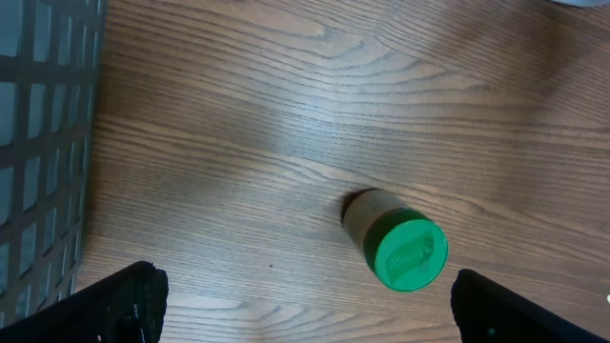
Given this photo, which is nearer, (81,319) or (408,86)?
(81,319)

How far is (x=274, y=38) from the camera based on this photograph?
0.272 meters

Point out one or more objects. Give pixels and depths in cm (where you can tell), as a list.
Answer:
- dark wire basket (39,143)
- jar (400,242): 24.6 cm

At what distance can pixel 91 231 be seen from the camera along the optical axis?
0.281 m

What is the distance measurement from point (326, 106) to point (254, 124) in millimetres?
69

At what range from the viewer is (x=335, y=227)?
32.6cm

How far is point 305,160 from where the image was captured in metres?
0.303

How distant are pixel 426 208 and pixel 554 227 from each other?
0.606 feet

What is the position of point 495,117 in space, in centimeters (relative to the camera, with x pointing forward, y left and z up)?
(33.1, -20.3, 5.9)

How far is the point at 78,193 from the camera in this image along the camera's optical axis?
22.2cm

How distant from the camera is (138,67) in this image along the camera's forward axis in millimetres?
257

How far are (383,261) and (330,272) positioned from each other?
105 millimetres

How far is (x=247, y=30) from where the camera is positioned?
0.266 m

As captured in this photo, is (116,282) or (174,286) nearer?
(116,282)

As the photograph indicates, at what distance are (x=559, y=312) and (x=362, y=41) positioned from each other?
17.77 inches

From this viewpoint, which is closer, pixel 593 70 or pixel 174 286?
pixel 174 286

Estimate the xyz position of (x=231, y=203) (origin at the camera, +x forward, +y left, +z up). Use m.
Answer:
(0.299, 0.073, -0.030)

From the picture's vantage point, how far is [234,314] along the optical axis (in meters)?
0.328
